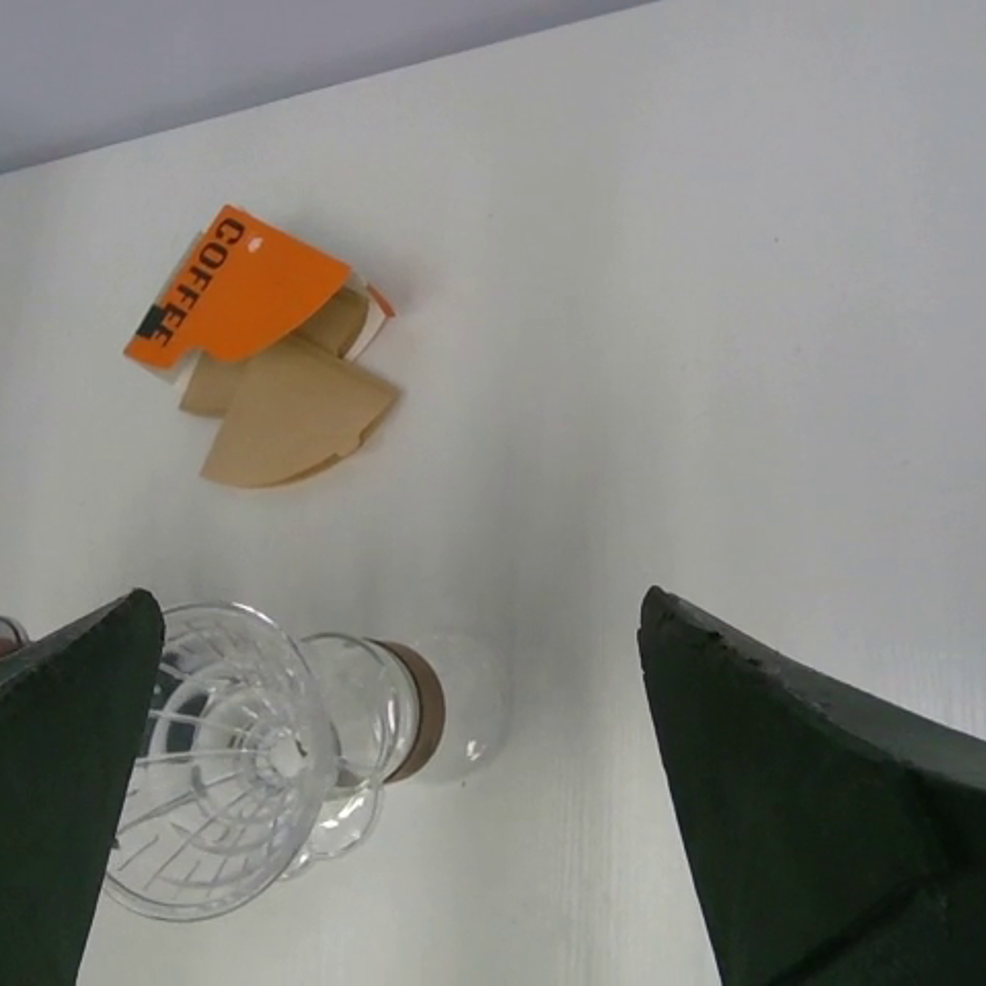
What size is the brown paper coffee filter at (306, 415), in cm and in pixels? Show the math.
True span ≈ 9.2 cm
Opposite edges: (278, 483), (331, 356)
Span in pixels = √((331 − 278)² + (483 − 356)²) = 138 px
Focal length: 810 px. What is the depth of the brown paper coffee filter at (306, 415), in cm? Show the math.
Depth = focal length × true span ÷ span in pixels = 810 × 9.2 ÷ 138 = 54.0 cm
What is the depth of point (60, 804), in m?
0.10
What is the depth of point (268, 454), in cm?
54.5
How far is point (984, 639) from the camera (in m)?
0.38
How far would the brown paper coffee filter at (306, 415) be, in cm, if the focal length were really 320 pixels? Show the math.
Depth = focal length × true span ÷ span in pixels = 320 × 9.2 ÷ 138 = 21.3 cm
